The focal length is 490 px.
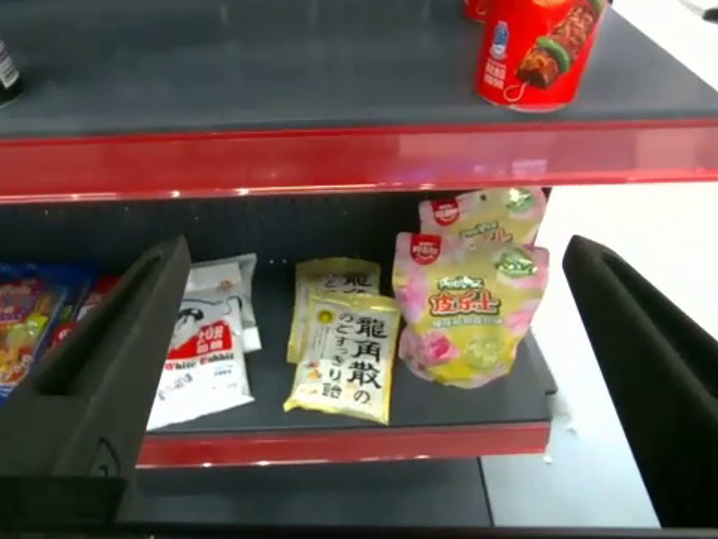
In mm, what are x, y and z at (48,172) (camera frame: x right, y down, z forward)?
(-194, -61, 303)

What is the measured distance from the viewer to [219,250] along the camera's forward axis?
0.780 m

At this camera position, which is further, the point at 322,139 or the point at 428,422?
the point at 428,422

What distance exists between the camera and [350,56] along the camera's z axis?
0.384m

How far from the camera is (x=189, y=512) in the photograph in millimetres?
925

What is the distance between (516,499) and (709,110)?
961 millimetres

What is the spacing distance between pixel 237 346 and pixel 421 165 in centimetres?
42.4

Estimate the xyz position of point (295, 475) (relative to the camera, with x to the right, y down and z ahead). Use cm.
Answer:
(-12.4, 40.9, 98.0)

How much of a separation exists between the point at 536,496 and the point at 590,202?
106.2 centimetres

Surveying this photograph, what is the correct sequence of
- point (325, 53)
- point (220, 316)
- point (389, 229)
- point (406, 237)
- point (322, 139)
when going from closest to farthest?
point (322, 139), point (325, 53), point (406, 237), point (220, 316), point (389, 229)

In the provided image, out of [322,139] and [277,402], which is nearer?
[322,139]

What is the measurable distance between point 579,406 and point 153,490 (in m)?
0.974

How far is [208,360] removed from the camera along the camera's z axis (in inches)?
24.89

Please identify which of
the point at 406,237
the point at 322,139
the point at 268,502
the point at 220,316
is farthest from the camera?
the point at 268,502

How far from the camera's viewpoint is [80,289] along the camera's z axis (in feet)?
2.430

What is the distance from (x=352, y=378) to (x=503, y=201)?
0.950 feet

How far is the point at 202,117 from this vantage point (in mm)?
308

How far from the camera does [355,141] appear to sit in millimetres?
303

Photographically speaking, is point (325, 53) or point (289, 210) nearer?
point (325, 53)

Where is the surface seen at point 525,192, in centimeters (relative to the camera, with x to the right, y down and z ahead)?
(20.9, -9.6, 62.7)

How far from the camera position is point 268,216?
745 mm

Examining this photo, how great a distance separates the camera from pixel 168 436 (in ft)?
1.937

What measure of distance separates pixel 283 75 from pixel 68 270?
0.577 m
